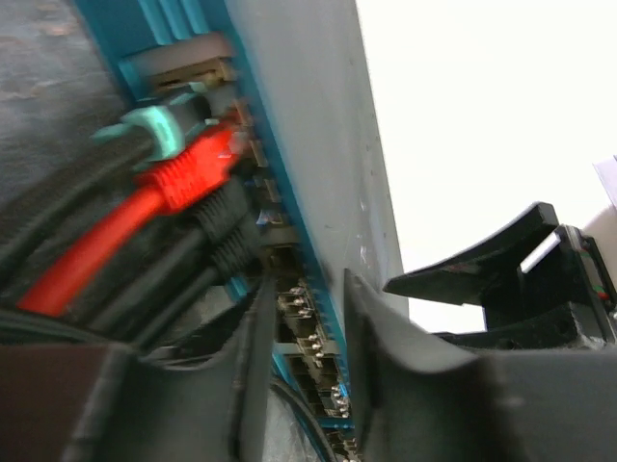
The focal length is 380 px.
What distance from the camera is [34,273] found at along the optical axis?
82mm

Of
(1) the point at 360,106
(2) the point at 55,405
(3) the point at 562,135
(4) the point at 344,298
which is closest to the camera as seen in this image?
(2) the point at 55,405

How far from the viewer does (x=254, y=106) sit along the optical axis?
0.111 m

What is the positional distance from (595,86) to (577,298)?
0.494m

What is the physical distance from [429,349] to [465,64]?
571 millimetres

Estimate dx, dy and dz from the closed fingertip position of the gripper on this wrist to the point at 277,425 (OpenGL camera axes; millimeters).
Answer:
(-17, -79, -40)

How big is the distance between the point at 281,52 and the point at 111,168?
7.7 centimetres

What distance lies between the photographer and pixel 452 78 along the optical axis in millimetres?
550

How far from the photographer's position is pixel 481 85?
0.544m

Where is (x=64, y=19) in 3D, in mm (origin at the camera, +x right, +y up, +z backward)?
(-65, 55, -97)

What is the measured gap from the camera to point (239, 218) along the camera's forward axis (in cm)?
11.5

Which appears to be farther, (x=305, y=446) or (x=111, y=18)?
(x=305, y=446)

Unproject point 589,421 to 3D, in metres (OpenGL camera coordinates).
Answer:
(0.022, -0.015, -0.030)

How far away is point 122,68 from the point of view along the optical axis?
10.8 cm

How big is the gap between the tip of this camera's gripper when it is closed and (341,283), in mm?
30

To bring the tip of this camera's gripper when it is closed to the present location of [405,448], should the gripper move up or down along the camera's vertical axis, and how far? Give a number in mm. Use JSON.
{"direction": "down", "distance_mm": 17}

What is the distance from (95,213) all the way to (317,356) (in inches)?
4.60

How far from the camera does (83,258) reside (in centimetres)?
7.5

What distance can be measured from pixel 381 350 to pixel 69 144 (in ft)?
0.294

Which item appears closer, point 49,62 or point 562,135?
point 49,62

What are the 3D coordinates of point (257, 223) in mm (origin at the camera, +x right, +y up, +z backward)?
(-19, 3, -125)

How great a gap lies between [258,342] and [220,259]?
0.026 m

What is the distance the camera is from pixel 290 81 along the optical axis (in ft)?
0.441

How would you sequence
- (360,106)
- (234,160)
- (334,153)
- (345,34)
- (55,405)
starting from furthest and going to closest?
1. (360,106)
2. (345,34)
3. (334,153)
4. (234,160)
5. (55,405)

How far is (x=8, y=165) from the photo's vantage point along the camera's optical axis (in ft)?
0.260

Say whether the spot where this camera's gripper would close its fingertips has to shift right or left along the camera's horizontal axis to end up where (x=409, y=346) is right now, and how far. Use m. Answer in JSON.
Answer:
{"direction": "right", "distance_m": 0.021}

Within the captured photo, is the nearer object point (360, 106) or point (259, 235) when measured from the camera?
point (259, 235)
